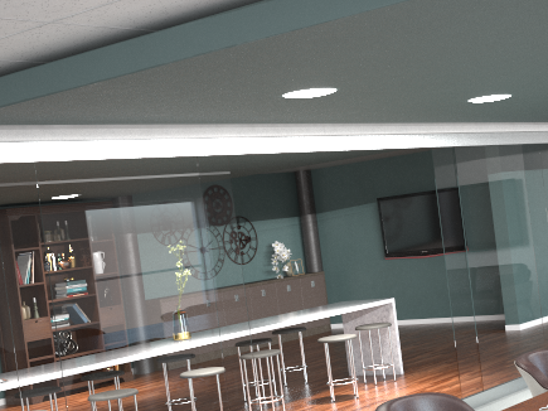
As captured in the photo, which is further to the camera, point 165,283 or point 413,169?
point 413,169

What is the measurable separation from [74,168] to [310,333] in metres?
9.64

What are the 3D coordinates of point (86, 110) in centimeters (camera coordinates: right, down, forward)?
(-79, -40, 491)

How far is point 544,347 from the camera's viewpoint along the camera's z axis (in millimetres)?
8676

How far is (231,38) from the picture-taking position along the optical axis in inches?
146

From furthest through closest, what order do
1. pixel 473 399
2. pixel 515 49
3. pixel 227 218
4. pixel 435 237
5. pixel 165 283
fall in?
1. pixel 435 237
2. pixel 473 399
3. pixel 227 218
4. pixel 165 283
5. pixel 515 49

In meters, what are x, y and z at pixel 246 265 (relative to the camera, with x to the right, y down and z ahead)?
(-0.35, 0.78, 14.70)

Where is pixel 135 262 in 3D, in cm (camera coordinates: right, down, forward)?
(-69, 29, 573)

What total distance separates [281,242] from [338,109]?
30.5 feet

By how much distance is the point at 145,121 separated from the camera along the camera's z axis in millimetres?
5596

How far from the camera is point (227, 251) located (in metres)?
6.22

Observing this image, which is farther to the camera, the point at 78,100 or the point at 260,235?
the point at 260,235

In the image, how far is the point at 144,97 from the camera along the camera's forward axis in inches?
185

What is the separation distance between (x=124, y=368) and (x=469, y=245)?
129 inches

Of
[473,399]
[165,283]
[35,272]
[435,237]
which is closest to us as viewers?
[35,272]

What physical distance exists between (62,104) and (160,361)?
167 cm

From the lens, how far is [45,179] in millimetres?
5393

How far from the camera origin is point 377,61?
437 centimetres

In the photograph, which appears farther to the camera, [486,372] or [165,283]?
[486,372]

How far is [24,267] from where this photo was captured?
5.25 metres

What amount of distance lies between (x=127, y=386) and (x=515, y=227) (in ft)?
13.0

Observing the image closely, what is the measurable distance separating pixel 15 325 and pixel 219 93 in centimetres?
142

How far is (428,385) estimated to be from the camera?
9.19 m
